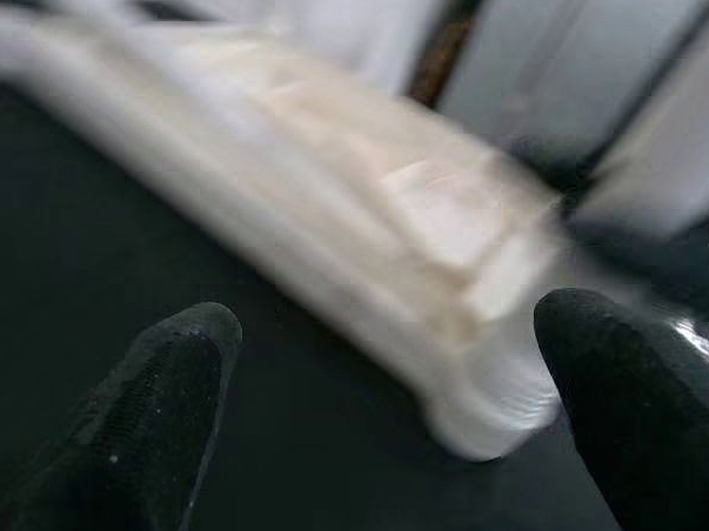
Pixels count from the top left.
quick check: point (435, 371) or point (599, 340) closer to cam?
point (599, 340)
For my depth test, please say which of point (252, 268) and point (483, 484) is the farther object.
point (252, 268)
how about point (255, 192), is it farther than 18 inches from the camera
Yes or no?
No.
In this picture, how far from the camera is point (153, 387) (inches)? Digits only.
2.7
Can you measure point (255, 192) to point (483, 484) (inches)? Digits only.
9.3
